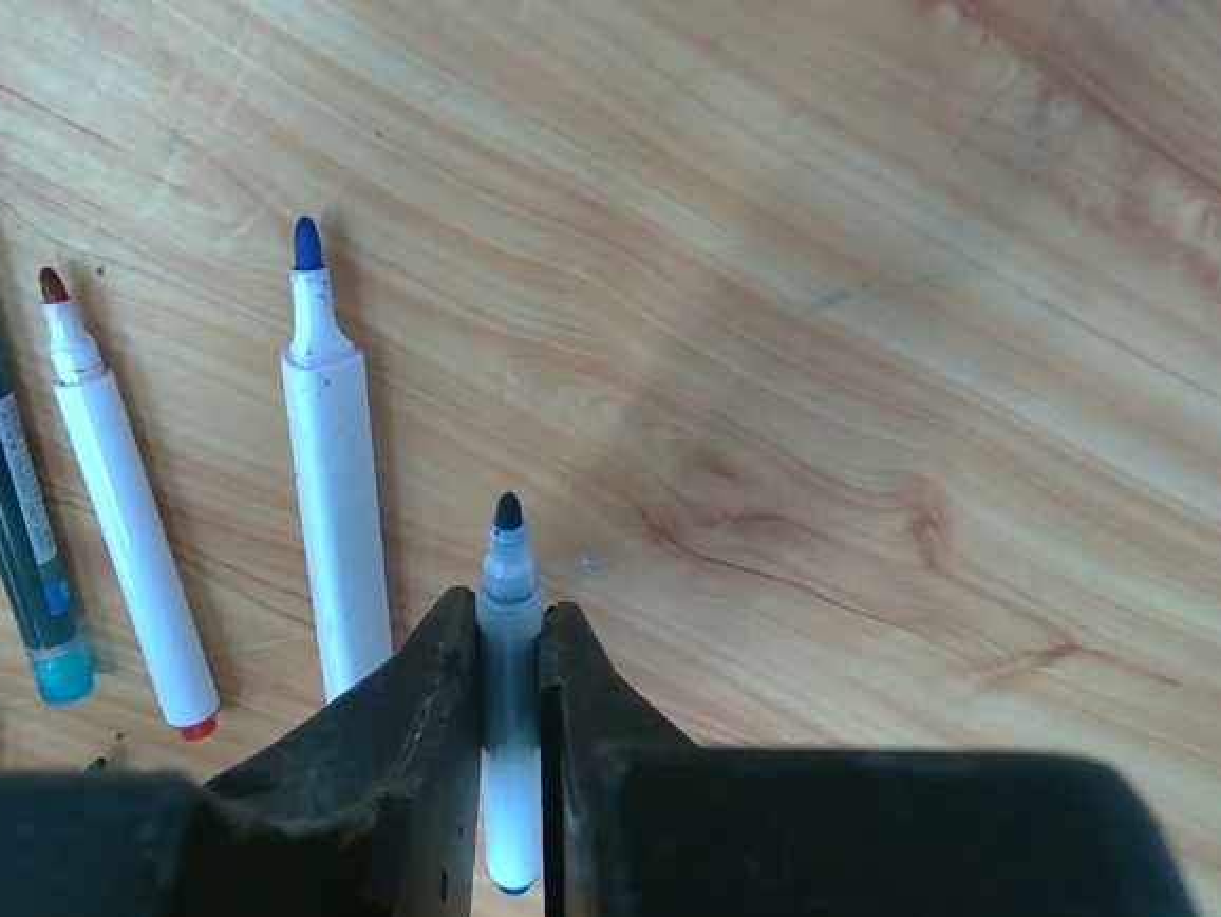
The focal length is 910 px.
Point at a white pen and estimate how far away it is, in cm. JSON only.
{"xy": [87, 391], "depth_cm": 13.9}
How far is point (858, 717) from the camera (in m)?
0.174
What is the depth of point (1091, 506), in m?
0.152
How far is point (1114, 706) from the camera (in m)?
0.172
